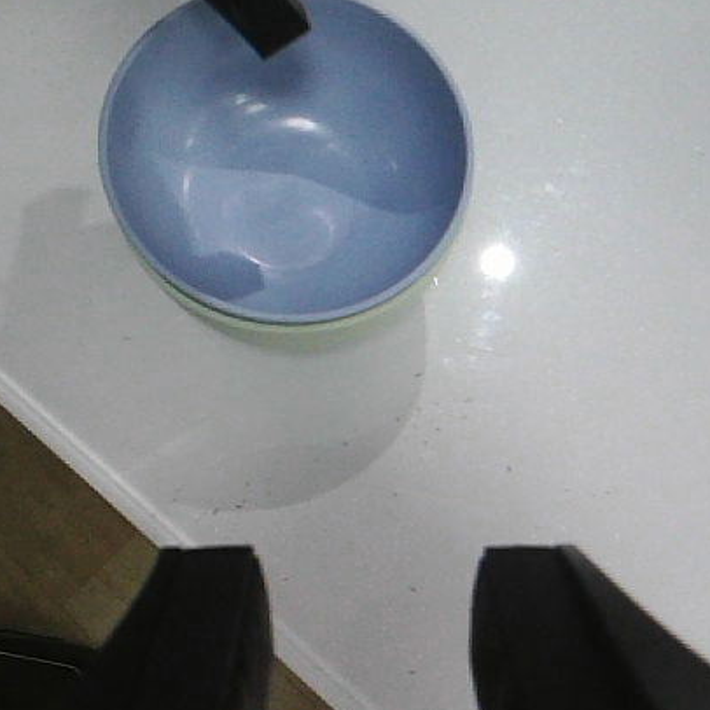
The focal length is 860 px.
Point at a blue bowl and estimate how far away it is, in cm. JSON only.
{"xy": [287, 186], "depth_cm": 36.7}
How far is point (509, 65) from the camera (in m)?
0.426
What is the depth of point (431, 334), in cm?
36.4
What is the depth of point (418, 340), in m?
0.363
